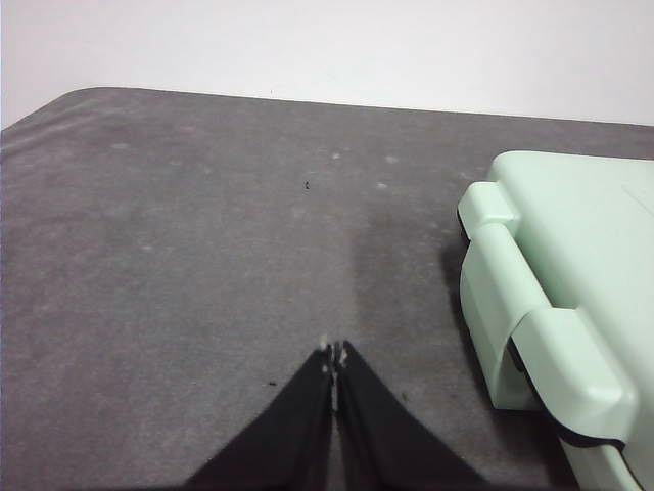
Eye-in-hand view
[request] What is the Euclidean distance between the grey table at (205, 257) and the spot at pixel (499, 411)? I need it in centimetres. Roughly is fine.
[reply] 22cm or so.
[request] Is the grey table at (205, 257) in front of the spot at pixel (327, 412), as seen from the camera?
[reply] No
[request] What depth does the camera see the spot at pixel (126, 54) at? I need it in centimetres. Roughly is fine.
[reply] Its depth is about 65cm.
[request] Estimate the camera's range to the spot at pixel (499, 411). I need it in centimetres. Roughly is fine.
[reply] 25cm, roughly.
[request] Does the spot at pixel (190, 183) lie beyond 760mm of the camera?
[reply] No
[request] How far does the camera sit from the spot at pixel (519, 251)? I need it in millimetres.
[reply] That's 249mm.
